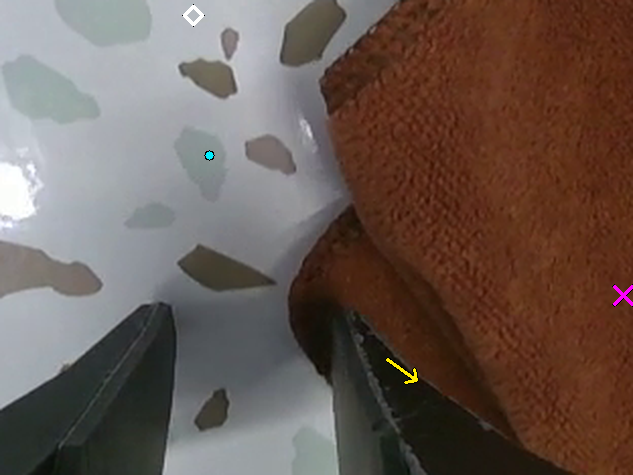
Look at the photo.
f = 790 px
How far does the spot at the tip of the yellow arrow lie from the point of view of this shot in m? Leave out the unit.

0.106

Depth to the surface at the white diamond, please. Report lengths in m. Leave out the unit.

0.131

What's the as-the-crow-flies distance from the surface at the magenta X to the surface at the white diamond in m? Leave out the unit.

0.099

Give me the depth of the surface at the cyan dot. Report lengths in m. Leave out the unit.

0.140

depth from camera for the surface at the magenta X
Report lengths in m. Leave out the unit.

0.159

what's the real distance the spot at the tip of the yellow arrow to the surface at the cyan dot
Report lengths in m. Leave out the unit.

0.058

